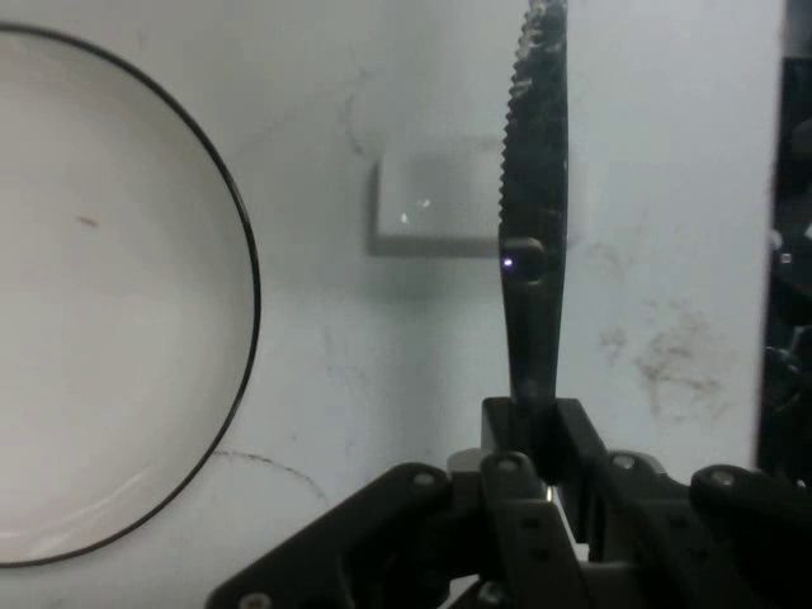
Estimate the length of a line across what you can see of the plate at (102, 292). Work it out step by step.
Actual span ~ 16.0 cm
Edges: (130, 65), (130, 530)
Span in pixels = 530 - 65 = 465 px
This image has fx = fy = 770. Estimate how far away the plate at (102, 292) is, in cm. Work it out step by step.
Depth = focal length * actual span / span in pixels = 770 * 16.0 / 465 = 26.5 cm
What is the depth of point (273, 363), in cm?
27.8
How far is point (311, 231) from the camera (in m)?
0.28
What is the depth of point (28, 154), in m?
0.28
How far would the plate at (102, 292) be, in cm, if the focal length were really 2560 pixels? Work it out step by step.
Depth = focal length * actual span / span in pixels = 2560 * 16.0 / 465 = 88.1 cm
